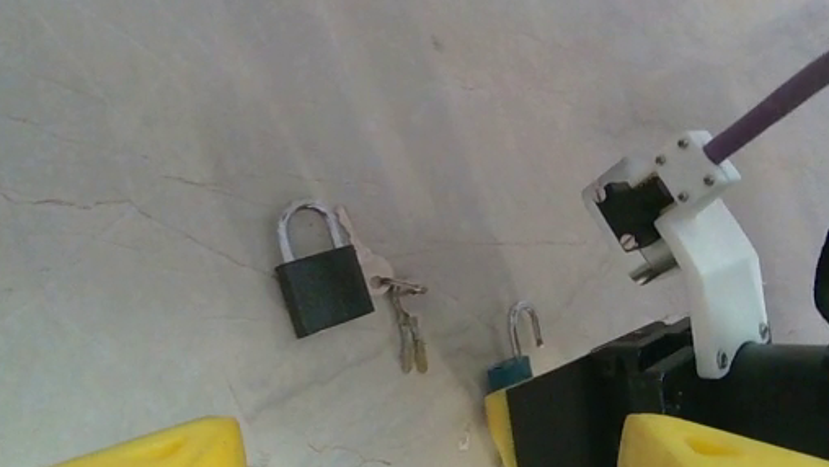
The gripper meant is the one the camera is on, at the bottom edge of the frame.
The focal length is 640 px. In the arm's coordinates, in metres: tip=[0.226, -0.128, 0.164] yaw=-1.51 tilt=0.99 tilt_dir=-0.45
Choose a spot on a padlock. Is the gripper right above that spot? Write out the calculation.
Padlock: at (325, 291)
Spot straight below the gripper: (158, 452)
Offset right in the image: about 0.049 m
Offset up in the image: about 0.056 m
Image right, in the arm's axes = (cos(yaw), sin(yaw)) = (cos(-1.51), sin(-1.51)) = (0.061, -0.998)
Image up, in the arm's axes = (-sin(yaw), cos(yaw)) = (0.998, 0.061)
Move = offset right * image right + offset up * image up = 0.049 * (0.061, -0.998) + 0.056 * (0.998, 0.061) = (0.059, -0.045) m
New position = tip + move = (0.226, -0.128) + (0.059, -0.045) = (0.285, -0.173) m
Length of the move = sqrt(0.059^2 + (-0.045)^2) = 0.074 m
Lined up (within 0.02 m)? 0.074 >= 0.02, so no
